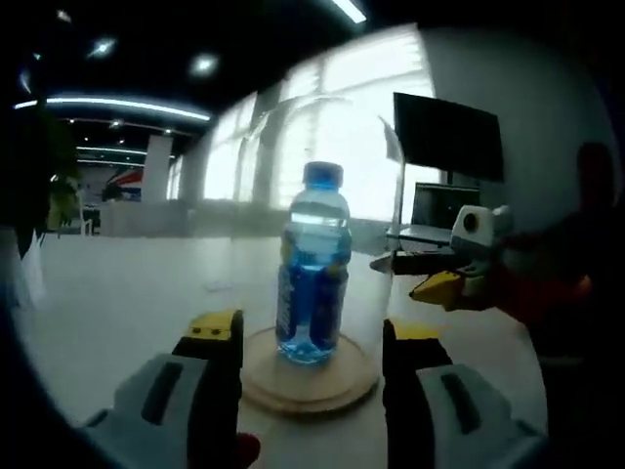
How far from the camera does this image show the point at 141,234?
2.357 feet

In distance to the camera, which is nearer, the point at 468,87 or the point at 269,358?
the point at 269,358

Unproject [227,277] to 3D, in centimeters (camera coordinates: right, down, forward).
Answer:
(-22.8, 12.6, 47.8)

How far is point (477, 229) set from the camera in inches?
8.33

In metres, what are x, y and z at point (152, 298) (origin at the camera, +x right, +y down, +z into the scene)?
(-0.308, 0.132, 0.279)

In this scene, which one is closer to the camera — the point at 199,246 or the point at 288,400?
the point at 288,400

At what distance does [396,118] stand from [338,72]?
1.27m

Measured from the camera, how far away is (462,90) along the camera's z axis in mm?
870

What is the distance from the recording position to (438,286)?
0.479 ft

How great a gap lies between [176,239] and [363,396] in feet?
3.27

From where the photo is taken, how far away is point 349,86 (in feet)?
4.97

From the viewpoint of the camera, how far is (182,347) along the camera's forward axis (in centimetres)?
6.4

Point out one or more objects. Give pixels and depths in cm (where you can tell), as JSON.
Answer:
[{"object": "monitor", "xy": [445, 138], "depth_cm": 76.4}, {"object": "blue Mizone bottle", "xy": [312, 269]}, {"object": "wide white table", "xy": [106, 303]}, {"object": "clear glass dome", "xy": [391, 165]}]

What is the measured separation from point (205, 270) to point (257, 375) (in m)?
0.42

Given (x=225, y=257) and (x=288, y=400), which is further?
(x=225, y=257)

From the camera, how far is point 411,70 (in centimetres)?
110.5

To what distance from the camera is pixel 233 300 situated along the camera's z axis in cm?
36.4

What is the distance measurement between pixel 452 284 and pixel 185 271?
0.57 m
